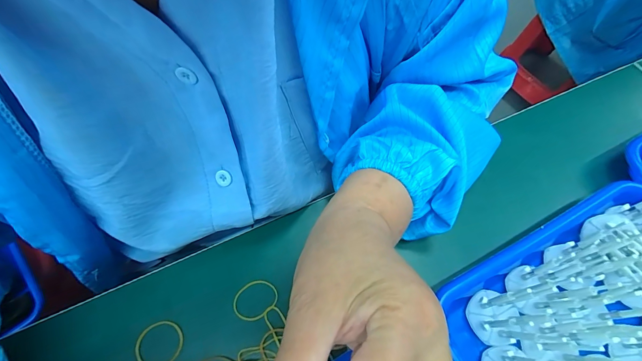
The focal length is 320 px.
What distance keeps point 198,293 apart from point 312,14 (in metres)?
0.227

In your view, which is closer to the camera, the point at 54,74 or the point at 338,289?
the point at 338,289

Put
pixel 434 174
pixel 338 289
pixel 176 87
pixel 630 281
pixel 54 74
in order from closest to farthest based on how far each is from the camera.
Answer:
pixel 338 289 → pixel 54 74 → pixel 176 87 → pixel 434 174 → pixel 630 281

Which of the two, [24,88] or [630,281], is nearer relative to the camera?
[24,88]

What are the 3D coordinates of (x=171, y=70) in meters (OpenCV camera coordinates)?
(-0.089, -0.066, 0.188)

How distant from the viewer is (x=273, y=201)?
0.785ft

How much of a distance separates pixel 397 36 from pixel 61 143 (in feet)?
0.720

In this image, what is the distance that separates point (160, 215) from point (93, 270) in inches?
4.30

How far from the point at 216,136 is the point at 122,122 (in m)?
0.056

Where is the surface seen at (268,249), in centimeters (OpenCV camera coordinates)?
(-4.7, 6.2, 28.6)

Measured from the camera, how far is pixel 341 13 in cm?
17.8

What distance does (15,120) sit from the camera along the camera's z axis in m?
0.171

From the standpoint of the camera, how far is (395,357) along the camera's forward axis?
117 mm

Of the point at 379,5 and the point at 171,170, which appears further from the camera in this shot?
the point at 171,170

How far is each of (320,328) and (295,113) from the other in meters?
0.142

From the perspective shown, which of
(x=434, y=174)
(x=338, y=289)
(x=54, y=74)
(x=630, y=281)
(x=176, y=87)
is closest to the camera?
(x=338, y=289)

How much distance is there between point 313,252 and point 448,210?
0.442 ft

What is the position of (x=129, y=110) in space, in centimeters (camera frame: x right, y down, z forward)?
(-12.1, -4.5, 20.1)

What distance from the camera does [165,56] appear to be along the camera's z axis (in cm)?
17.8

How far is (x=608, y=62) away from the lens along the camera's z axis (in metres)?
0.932

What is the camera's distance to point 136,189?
0.714 ft

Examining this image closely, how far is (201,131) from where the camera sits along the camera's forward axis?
0.716 ft

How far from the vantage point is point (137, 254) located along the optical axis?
31.7cm
